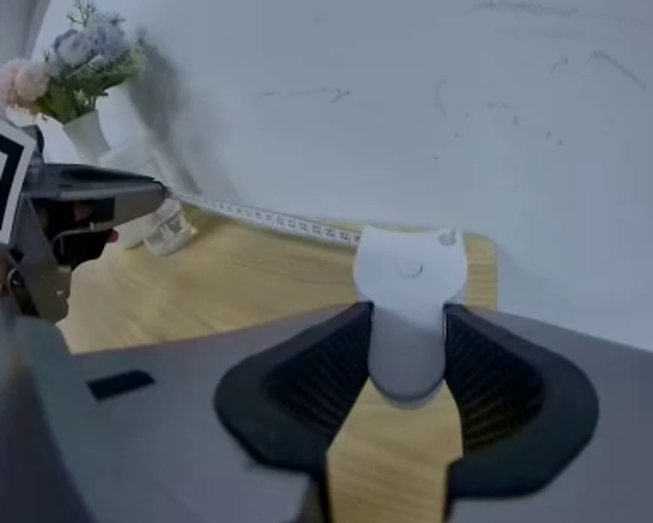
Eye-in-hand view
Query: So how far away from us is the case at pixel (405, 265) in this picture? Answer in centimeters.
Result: Around 11.2 cm.
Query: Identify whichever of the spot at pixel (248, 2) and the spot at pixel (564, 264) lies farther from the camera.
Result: The spot at pixel (564, 264) is further.
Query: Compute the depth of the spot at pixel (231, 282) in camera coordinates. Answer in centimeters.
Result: 29.2 cm, roughly.
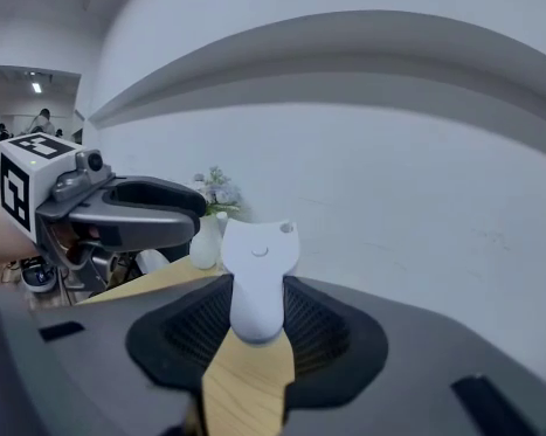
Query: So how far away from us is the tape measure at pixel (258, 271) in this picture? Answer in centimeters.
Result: Around 11.5 cm.
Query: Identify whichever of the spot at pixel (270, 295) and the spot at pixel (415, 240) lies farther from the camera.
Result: The spot at pixel (415, 240) is further.
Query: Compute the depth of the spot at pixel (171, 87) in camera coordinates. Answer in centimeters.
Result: 68.6 cm, roughly.
